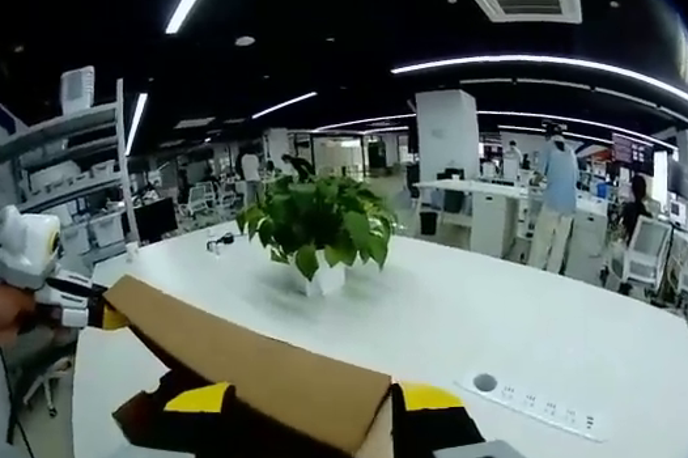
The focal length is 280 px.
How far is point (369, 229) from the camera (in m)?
0.577
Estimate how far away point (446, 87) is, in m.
3.968
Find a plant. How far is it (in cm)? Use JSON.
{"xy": [332, 215], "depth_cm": 56.8}
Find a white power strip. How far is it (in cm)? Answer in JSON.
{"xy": [513, 401], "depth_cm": 29.7}
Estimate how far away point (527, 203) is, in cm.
207.0
